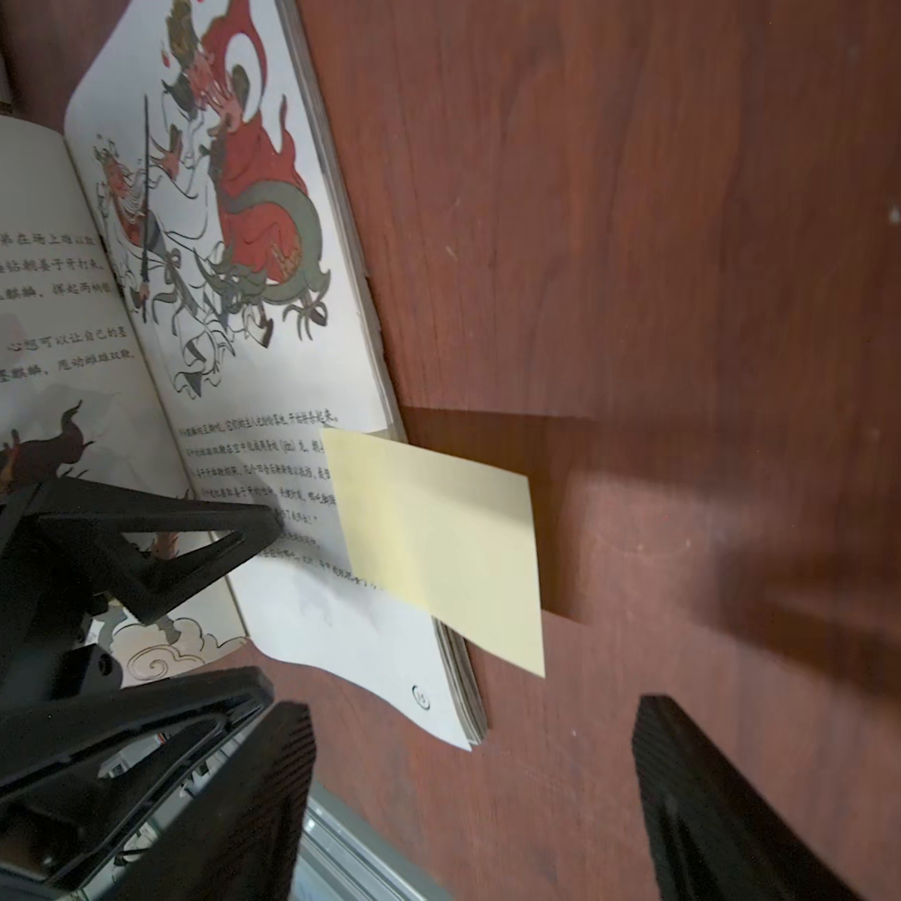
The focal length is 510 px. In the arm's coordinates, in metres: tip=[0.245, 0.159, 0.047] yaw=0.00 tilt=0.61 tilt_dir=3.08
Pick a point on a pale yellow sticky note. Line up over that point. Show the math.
Pale yellow sticky note: at (438, 527)
Where the gripper would land: (581, 596)
Offset right in the image ≈ -0.044 m
Offset up in the image ≈ 0.004 m
Image right, in the arm's axes = (cos(yaw), sin(yaw)) = (cos(0.00), sin(0.00)) = (1.000, 0.000)
Image up, in the arm's axes = (-sin(yaw), cos(yaw)) = (0.000, 1.000)
Move = offset right × image right + offset up × image up = -0.044 × (1.000, 0.000) + 0.004 × (0.000, 1.000) = (-0.044, 0.004) m
Goal = tip + move = (0.245, 0.159) + (-0.044, 0.004) = (0.201, 0.163) m
Length of the move = √((-0.044)² + 0.004²) = 0.044 m
Lined up before the move (within 0.02 m)? 0.044 ≥ 0.02, so no
